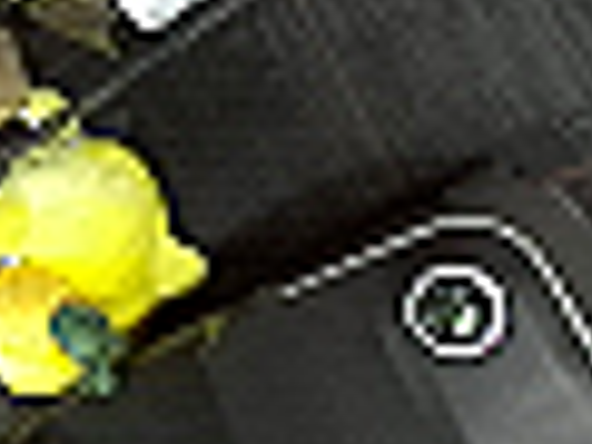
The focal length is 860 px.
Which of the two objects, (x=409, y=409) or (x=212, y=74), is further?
(x=212, y=74)

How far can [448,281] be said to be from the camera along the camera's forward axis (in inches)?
21.05

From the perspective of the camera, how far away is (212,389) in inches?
25.67

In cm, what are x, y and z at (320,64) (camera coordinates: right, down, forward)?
(2.1, -15.5, 86.5)

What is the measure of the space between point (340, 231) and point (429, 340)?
333mm

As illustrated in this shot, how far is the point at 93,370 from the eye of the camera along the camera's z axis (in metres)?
0.691

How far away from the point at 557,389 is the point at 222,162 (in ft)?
1.550

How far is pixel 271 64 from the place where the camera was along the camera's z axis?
0.882 m

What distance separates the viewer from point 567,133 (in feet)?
2.607

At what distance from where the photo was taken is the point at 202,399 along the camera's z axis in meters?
0.654

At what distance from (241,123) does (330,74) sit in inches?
4.08

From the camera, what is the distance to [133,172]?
2.550 ft

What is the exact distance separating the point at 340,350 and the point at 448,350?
7.1cm

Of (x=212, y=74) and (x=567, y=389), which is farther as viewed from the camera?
(x=212, y=74)

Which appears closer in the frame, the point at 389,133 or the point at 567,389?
the point at 567,389

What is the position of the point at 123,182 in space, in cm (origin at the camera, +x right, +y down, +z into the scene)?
(-15.6, -3.6, 76.5)

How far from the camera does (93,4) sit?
62.4cm

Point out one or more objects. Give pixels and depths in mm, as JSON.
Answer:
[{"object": "yellow plush toy", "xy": [74, 251], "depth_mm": 744}]
